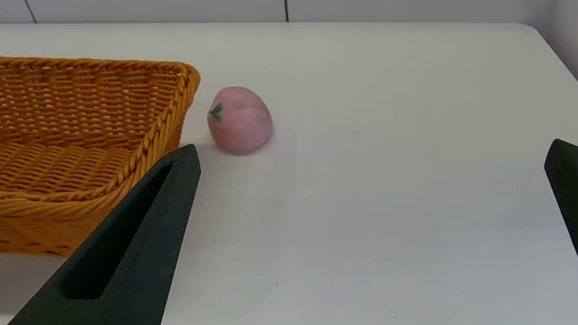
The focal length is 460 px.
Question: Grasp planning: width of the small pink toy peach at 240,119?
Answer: 5.7 centimetres

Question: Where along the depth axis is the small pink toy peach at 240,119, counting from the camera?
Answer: 41.0 centimetres

